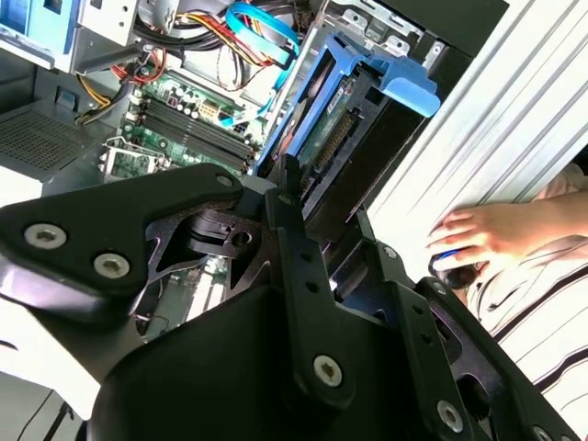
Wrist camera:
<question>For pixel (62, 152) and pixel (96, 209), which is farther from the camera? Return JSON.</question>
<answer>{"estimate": "pixel (62, 152)"}</answer>
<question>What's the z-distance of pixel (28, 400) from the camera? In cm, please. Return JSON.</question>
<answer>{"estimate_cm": 132.2}</answer>
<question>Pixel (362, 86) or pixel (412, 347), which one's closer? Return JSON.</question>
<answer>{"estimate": "pixel (412, 347)"}</answer>
